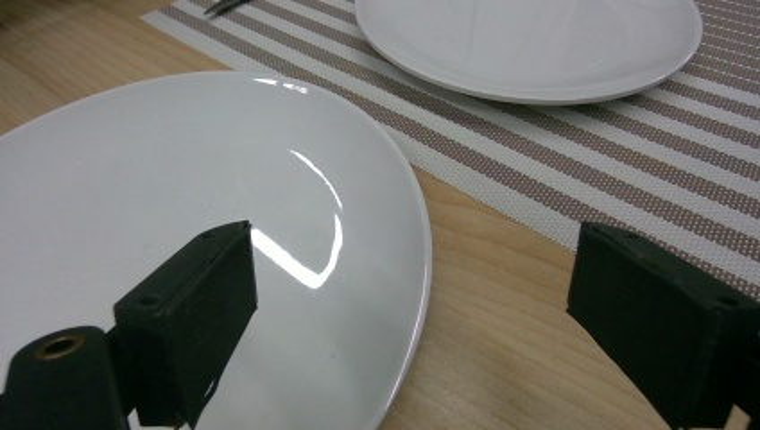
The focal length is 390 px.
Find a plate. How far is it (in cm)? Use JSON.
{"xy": [540, 51], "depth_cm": 22.9}
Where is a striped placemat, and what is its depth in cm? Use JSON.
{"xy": [640, 163], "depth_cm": 18.0}
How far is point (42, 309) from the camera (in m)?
0.14
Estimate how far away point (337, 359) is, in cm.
12.6
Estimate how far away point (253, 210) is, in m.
0.17
